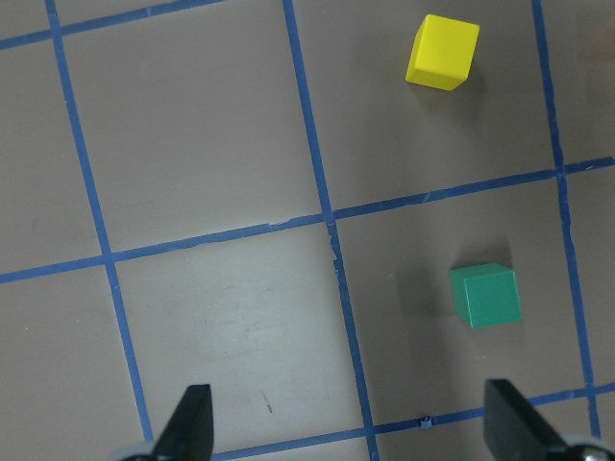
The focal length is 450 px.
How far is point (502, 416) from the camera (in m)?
0.130
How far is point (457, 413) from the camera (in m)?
0.483
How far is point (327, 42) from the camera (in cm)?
45.0
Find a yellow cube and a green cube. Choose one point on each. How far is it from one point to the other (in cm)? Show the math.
Yellow cube: at (445, 42), depth: about 39.8 cm
Green cube: at (485, 293), depth: about 42.1 cm
Gap across the image: about 23.2 cm
Depth gap = 42.1 - 39.8 = 2.3 cm
Straight-line distance = sqrt(gap across the image^2 + depth gap^2) = sqrt(23.2^2 + 2.3^2) = 23.3 cm
